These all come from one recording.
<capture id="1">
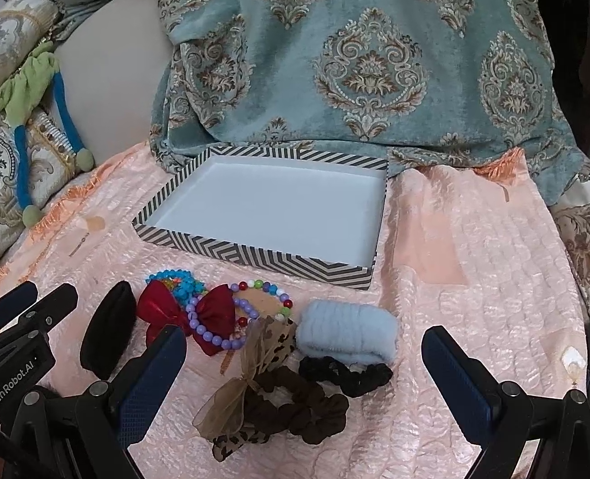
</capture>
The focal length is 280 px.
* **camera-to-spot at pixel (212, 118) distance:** 52.5 centimeters
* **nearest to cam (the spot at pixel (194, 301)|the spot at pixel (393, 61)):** The spot at pixel (194, 301)
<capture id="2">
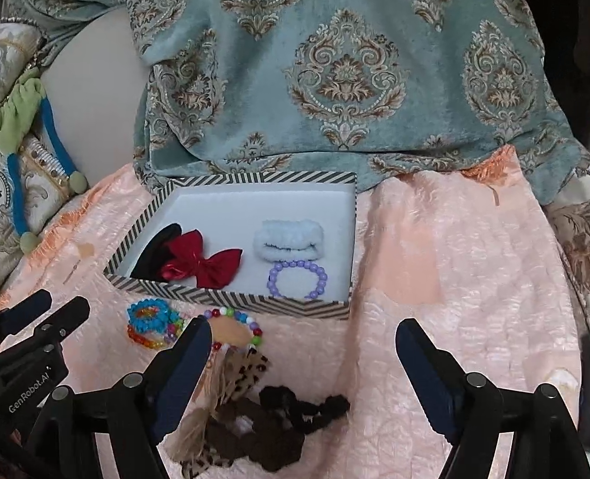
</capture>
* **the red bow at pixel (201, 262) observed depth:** 33.1 centimeters
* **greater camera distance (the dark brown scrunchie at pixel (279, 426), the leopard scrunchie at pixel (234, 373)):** The leopard scrunchie
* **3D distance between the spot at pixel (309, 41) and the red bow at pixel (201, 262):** 41.7 centimeters
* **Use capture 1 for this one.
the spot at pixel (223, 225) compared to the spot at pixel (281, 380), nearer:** The spot at pixel (281, 380)
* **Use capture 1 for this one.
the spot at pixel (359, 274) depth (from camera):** 26.4 centimeters
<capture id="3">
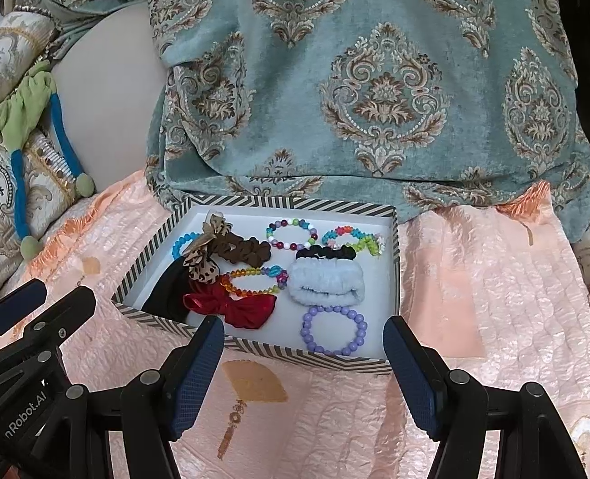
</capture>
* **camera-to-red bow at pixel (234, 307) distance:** 28.9 centimeters
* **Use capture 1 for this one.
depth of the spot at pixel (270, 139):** 51.4 centimeters
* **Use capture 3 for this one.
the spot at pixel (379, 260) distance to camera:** 34.1 centimeters
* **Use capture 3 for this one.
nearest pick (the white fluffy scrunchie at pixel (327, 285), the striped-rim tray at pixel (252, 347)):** The striped-rim tray
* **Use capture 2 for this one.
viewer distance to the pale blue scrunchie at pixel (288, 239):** 32.0 centimeters
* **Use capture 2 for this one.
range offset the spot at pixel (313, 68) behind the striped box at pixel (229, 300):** 14.3 centimeters
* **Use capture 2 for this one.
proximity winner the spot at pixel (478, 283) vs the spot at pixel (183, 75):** The spot at pixel (478, 283)
